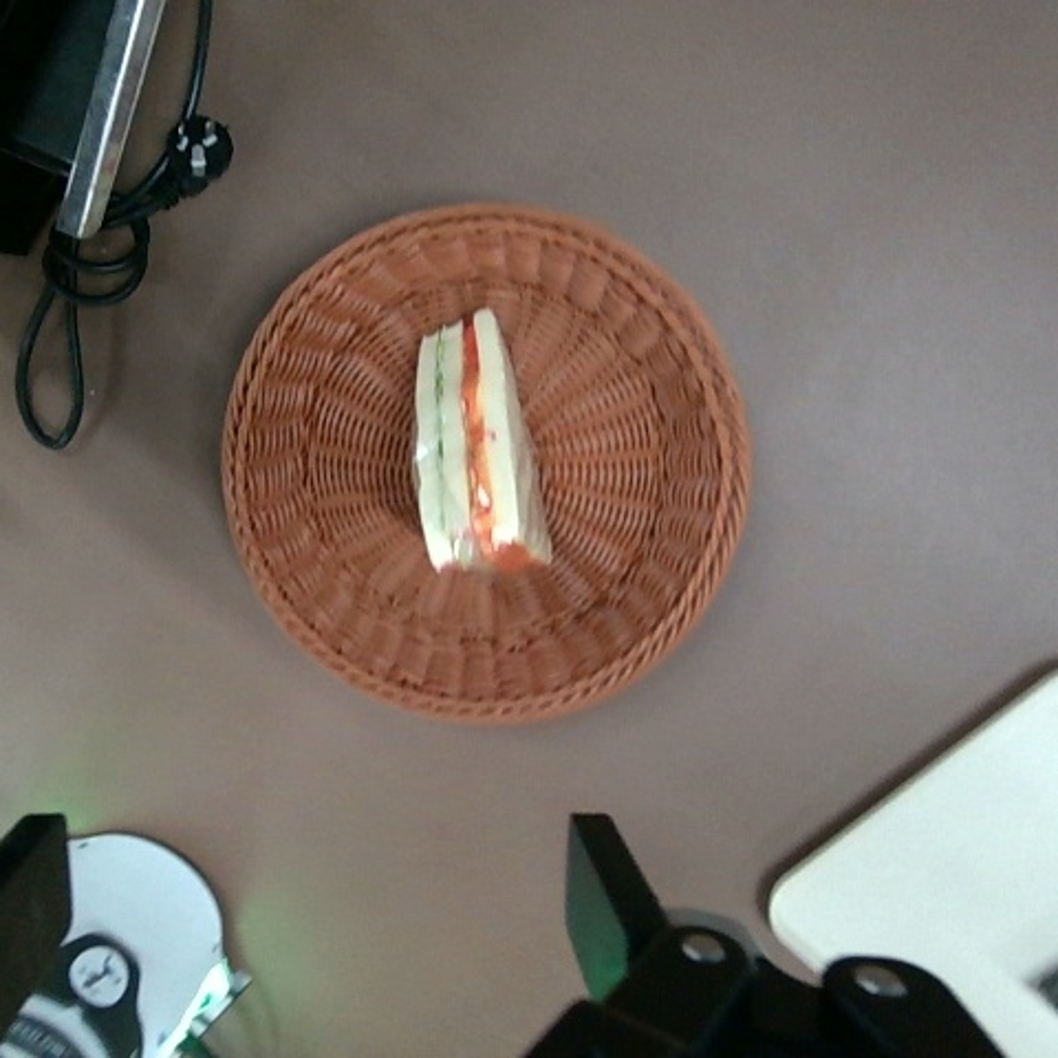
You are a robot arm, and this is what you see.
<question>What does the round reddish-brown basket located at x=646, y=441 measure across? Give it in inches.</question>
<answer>11.6 in</answer>
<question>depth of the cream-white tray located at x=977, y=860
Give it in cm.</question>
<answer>54.1 cm</answer>
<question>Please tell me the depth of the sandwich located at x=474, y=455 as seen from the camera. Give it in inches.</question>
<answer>16.9 in</answer>
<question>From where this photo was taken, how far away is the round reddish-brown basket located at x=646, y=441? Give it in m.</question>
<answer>0.499 m</answer>
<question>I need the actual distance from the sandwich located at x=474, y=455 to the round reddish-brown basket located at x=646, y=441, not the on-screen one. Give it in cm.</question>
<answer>12.7 cm</answer>
